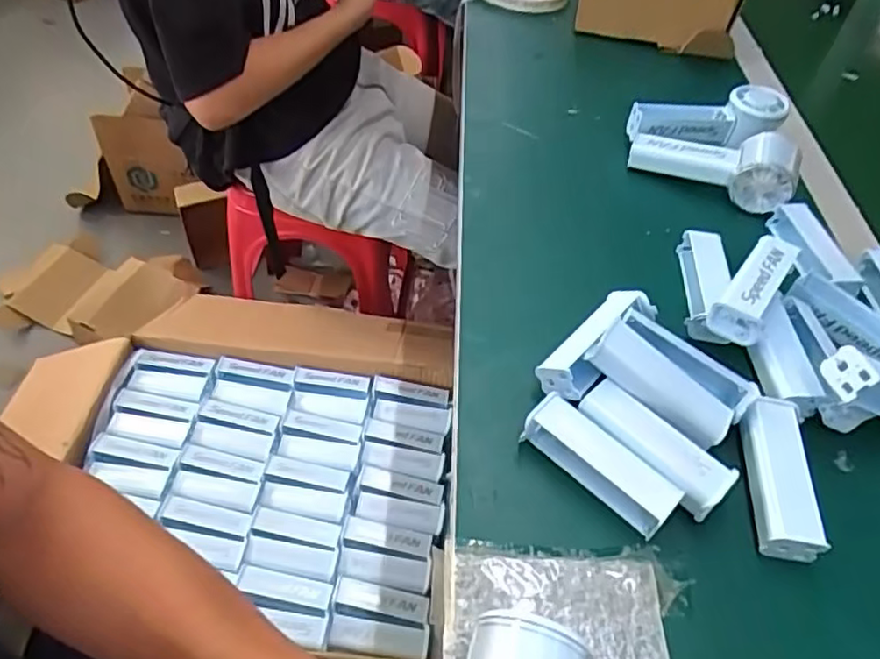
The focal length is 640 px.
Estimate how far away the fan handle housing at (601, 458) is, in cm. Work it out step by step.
Edges: (531, 411), (668, 518)
Real span ≈ 11.1 cm
Span in pixels = √((668 − 531)² + (518 − 411)²) = 174 px
Depth = focal length × real span / span in pixels = 640 × 11.1 / 174 = 40.8 cm
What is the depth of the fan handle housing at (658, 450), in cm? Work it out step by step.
Edges: (599, 382), (722, 500)
Real span ≈ 11.2 cm
Span in pixels = √((722 − 599)² + (500 − 382)²) = 170 px
Depth = focal length × real span / span in pixels = 640 × 11.2 / 170 = 42.2 cm
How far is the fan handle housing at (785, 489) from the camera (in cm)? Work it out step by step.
Edges: (758, 397), (799, 562)
Real span ≈ 10.9 cm
Span in pixels = √((799 − 758)² + (562 − 397)²) = 170 px
Depth = focal length × real span / span in pixels = 640 × 10.9 / 170 = 41.0 cm
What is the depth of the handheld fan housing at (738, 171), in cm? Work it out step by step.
Edges: (626, 165), (800, 165)
Real span ≈ 16.7 cm
Span in pixels = 800 − 626 = 174 px
Depth = focal length × real span / span in pixels = 640 × 16.7 / 174 = 61.4 cm
